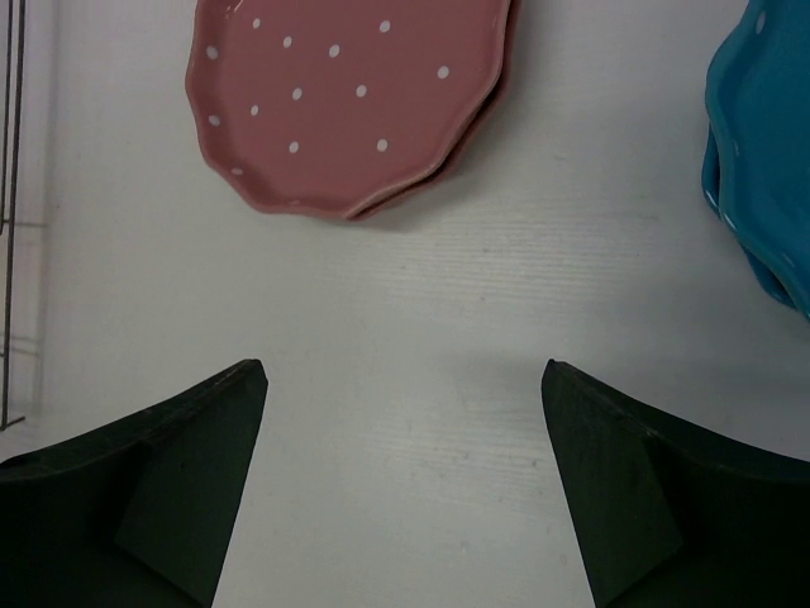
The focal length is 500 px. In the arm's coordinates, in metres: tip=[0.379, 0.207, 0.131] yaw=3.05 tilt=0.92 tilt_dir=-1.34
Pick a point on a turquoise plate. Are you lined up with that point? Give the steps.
Turquoise plate: at (766, 164)
Going straight down, the gripper lands at: (495, 339)
Offset right in the image: about 0.113 m
Offset up in the image: about 0.072 m
Image right, in the arm's axes = (cos(yaw), sin(yaw)) = (cos(3.05), sin(3.05)) = (-0.996, 0.091)
Image up, in the arm's axes = (-sin(yaw), cos(yaw)) = (-0.091, -0.996)
Move = offset right * image right + offset up * image up = 0.113 * (-0.996, 0.091) + 0.072 * (-0.091, -0.996) = (-0.119, -0.061) m
Target = tip + move = (0.379, 0.207) + (-0.119, -0.061) = (0.260, 0.146) m
Length of the move = sqrt((-0.119)^2 + (-0.061)^2) = 0.134 m
Lined up (within 0.02 m)? 0.134 >= 0.02, so no
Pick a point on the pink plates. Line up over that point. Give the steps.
Pink plates: at (342, 89)
Going straight down, the gripper lands at: (495, 339)
Offset right in the image: about -0.078 m
Offset up in the image: about 0.137 m
Image right, in the arm's axes = (cos(yaw), sin(yaw)) = (cos(3.05), sin(3.05)) = (-0.996, 0.091)
Image up, in the arm's axes = (-sin(yaw), cos(yaw)) = (-0.091, -0.996)
Move = offset right * image right + offset up * image up = -0.078 * (-0.996, 0.091) + 0.137 * (-0.091, -0.996) = (0.065, -0.144) m
Target = tip + move = (0.379, 0.207) + (0.065, -0.144) = (0.444, 0.063) m
Length of the move = sqrt(0.065^2 + (-0.144)^2) = 0.158 m
Lined up to begin with (within 0.02 m)? 0.158 >= 0.02, so no
